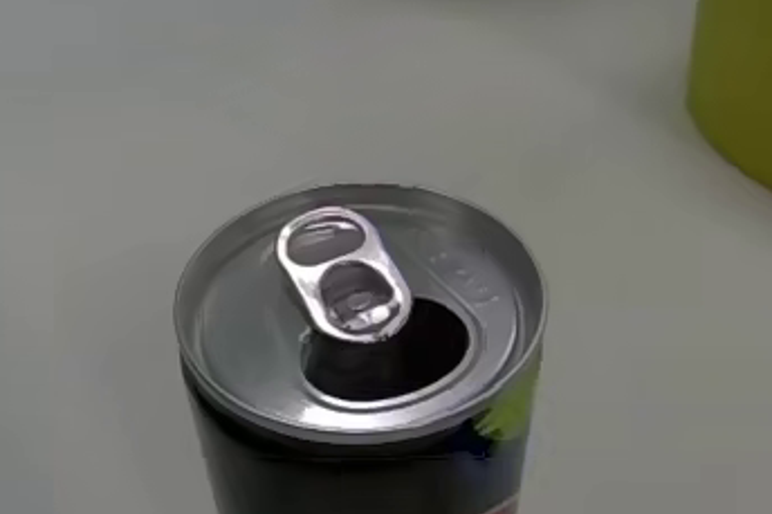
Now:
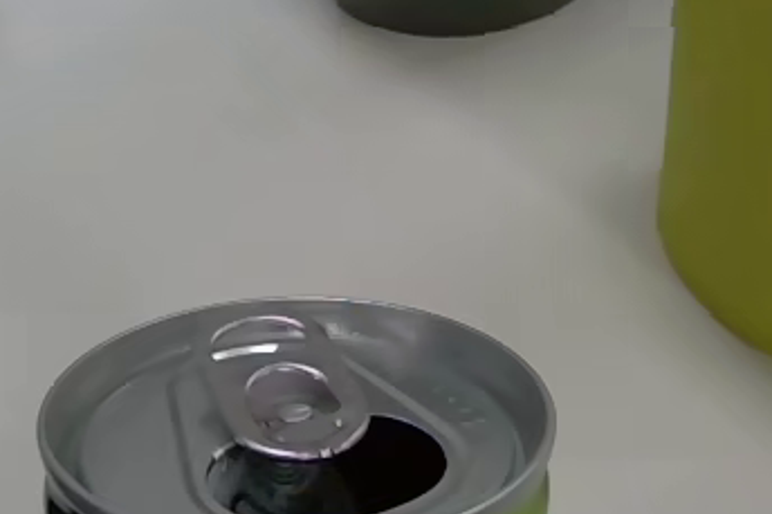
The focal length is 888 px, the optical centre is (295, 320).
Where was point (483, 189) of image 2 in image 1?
[499, 78]
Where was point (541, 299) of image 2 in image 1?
[567, 164]
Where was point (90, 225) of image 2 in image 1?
[84, 101]
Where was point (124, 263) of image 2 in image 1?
[120, 131]
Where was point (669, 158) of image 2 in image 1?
[702, 15]
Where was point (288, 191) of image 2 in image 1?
[295, 78]
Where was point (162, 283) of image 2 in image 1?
[161, 148]
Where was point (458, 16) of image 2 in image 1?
out of view
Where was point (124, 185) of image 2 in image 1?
[120, 70]
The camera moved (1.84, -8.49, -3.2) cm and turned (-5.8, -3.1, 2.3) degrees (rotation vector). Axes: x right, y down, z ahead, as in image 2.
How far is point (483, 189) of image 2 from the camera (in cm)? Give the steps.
Match in image 1: (499, 78)
Lens distortion: small
Without the rotation = (499, 78) rotated by (5.8, 3.1, -2.3) degrees = (546, -35)
Parallax in y = -35 - 189 = -224 px
Pixels from centre = -35 - 320 = -355 px
Depth = (focal length * move down - pixels from centre * move ahead) / parallax = (888 * (-8.49) - (-355) * (-3.2)) / (-224) = (-7539.12 - 1136) / (-224) = -8675.12 / (-224) = 38.7 cm
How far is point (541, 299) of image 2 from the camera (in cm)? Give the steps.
Match in image 1: (567, 164)
Lens distortion: small
Without the rotation = (567, 164) rotated by (5.8, 3.1, -2.3) degrees = (619, 53)
Parallax in y = 53 - 299 = -246 px
Pixels from centre = 53 - 320 = -267 px
Depth = (focal length * move down - pixels from centre * move ahead) / parallax = (888 * (-8.49) - (-267) * (-3.2)) / (-246) = (-7539.12 - 854.4) / (-246) = -8393.52 / (-246) = 34.1 cm
